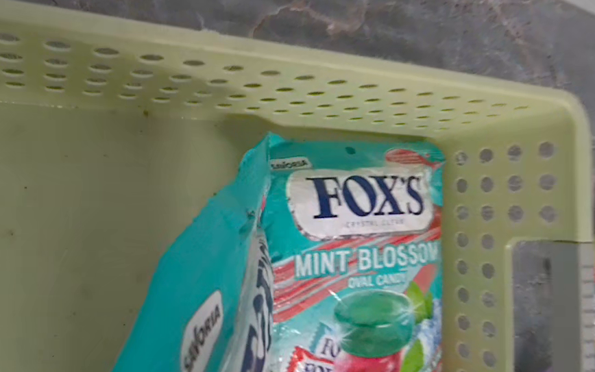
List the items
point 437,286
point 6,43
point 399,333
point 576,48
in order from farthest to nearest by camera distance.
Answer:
1. point 576,48
2. point 437,286
3. point 399,333
4. point 6,43

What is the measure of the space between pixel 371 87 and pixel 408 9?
5.11 inches

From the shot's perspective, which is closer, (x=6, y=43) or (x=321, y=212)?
(x=6, y=43)

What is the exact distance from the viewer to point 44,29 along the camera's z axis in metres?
0.122

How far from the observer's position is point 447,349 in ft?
0.947

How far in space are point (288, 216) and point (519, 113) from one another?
0.414ft

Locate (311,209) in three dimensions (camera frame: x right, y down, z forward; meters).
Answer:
(0.005, 0.010, 0.220)

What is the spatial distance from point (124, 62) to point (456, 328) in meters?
0.232

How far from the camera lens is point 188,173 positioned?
0.221 m

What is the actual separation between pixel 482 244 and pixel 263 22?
16.6cm

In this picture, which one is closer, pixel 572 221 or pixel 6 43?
pixel 6 43

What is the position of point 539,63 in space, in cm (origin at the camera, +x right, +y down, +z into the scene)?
(16.9, -8.3, 36.7)

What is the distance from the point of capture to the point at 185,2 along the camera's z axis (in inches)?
9.00

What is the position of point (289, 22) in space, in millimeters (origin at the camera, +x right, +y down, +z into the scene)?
(-6, -85, 260)

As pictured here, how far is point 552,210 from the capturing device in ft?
0.821

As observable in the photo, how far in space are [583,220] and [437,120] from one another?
7.7 centimetres

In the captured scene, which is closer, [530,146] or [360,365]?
[360,365]

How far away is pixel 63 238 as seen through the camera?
188 millimetres

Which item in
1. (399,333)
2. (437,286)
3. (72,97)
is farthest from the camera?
(437,286)

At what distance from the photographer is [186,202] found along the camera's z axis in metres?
0.220

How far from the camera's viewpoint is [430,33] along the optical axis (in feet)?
1.030

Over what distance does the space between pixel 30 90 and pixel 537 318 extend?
347 millimetres

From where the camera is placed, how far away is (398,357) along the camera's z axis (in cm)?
24.4
